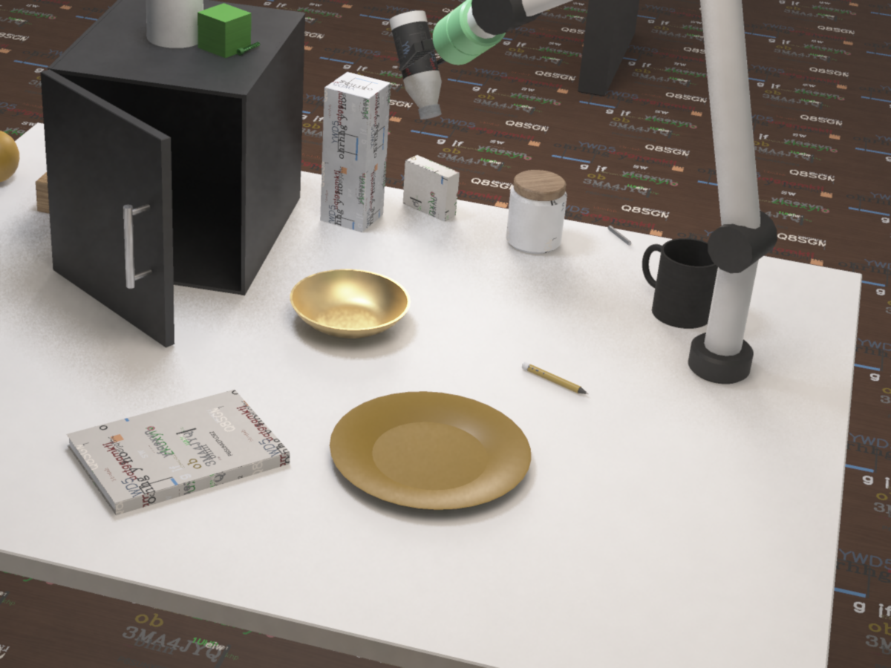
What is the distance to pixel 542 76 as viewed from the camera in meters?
4.862

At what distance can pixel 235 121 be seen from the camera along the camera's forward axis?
2.402m

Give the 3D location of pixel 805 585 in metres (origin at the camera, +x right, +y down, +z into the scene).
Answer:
(0.390, 0.273, 1.747)

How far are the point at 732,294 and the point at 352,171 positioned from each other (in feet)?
1.987

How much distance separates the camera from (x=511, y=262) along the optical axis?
2322mm

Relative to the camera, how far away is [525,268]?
2.310 metres

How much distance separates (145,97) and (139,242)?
46.2cm

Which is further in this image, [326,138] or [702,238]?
[702,238]

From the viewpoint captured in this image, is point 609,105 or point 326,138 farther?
point 609,105

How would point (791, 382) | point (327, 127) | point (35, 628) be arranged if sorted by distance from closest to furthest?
point (791, 382)
point (327, 127)
point (35, 628)

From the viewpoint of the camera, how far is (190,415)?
1910 mm

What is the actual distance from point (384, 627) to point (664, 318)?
2.421 feet

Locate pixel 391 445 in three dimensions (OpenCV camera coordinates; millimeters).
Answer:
(-64, 132, 1908)

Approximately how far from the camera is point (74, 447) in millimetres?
1852

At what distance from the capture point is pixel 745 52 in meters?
1.918

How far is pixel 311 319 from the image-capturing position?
83.89 inches

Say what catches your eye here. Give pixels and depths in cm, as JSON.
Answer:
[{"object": "book", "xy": [176, 450], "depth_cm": 184.7}, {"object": "bottle", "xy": [422, 70], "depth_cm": 220.5}]

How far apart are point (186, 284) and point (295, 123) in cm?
30.8
